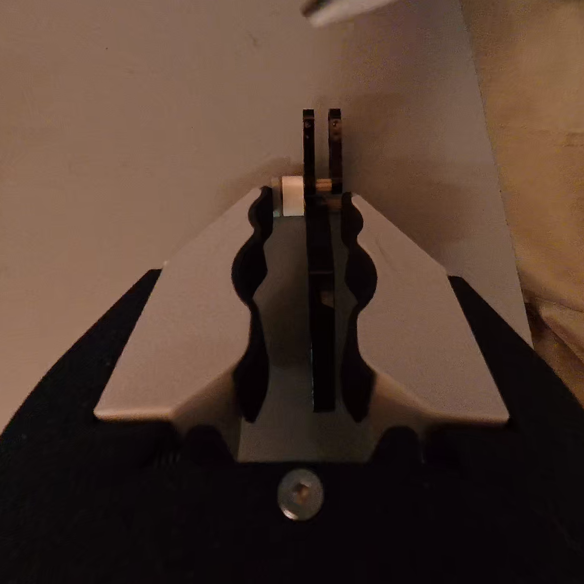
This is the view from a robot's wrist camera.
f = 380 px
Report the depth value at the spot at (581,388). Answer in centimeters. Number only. 20.8
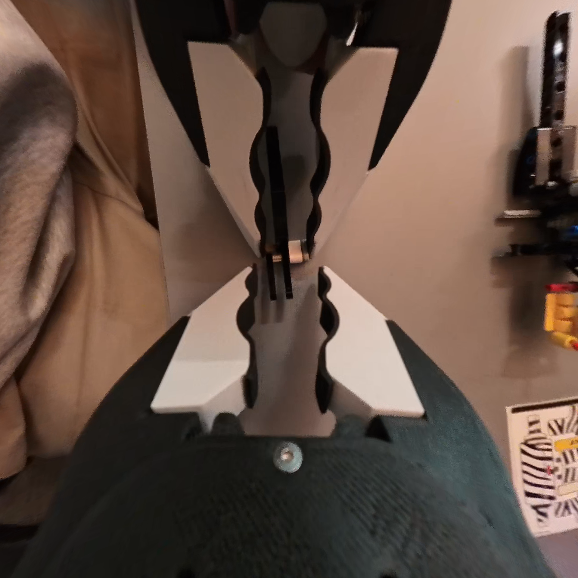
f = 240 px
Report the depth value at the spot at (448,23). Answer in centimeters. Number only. 15.5
